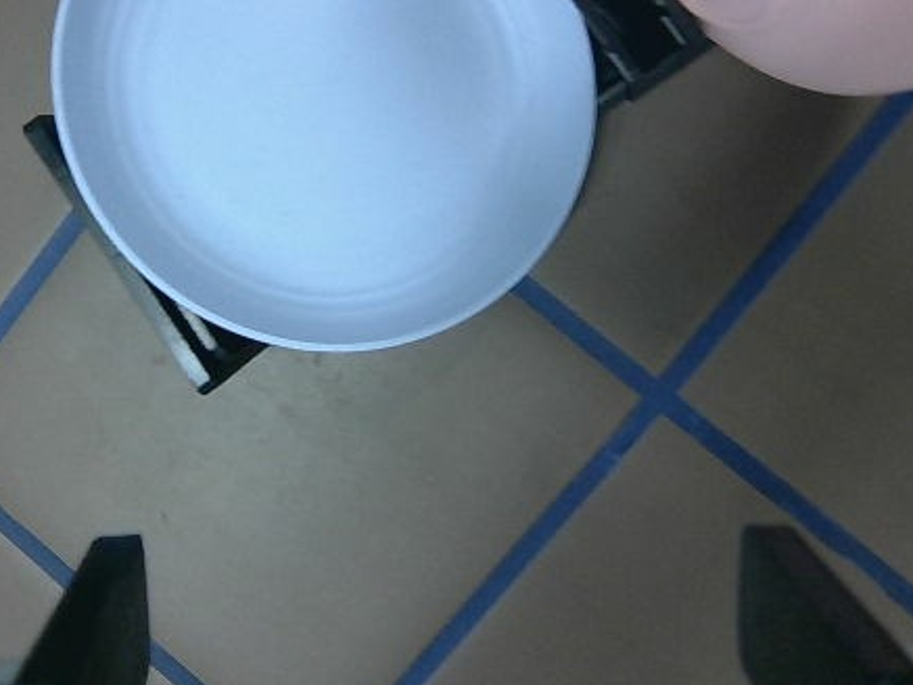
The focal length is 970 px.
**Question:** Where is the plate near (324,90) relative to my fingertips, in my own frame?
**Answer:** 2.8 centimetres to the left / 7.7 centimetres up / 23.1 centimetres forward

